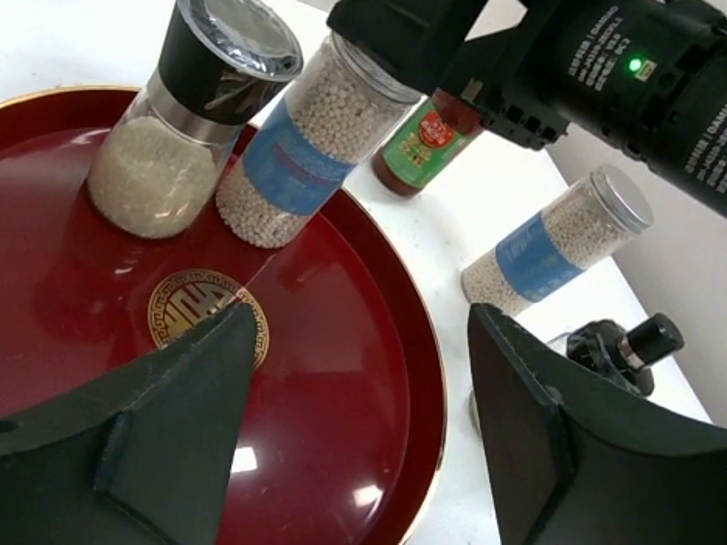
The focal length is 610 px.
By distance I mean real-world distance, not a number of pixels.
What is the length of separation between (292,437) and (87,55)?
278 millimetres

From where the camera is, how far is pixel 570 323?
1.943 feet

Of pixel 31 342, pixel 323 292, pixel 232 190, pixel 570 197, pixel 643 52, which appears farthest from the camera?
pixel 570 197

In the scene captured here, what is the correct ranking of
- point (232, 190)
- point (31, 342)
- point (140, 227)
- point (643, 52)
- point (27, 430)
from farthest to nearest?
point (232, 190) > point (140, 227) > point (31, 342) > point (643, 52) > point (27, 430)

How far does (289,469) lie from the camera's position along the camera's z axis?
1.038 ft

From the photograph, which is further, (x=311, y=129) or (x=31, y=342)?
(x=311, y=129)

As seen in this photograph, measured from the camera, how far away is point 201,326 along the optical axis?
0.413ft

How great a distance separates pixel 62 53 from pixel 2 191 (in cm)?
12.5

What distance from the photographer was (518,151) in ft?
2.476

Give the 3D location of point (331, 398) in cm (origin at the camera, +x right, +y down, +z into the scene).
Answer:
(-1.8, 7.3, 35.8)

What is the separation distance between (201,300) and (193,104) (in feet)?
0.374

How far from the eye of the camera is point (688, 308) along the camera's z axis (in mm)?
743

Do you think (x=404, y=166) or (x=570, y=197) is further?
(x=404, y=166)

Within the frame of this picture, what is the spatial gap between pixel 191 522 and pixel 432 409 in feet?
0.938

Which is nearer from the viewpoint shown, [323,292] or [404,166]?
[323,292]

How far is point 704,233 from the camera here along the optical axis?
0.731 meters

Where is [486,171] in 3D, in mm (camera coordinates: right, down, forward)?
(137, -112, 666)

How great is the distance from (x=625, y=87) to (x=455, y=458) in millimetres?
264

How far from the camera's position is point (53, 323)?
284 mm

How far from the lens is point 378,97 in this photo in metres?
0.299

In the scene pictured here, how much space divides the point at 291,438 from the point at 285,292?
0.094 meters

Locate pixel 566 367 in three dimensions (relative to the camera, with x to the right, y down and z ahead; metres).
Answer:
(0.033, 0.015, 0.098)

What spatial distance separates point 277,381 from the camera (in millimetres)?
342
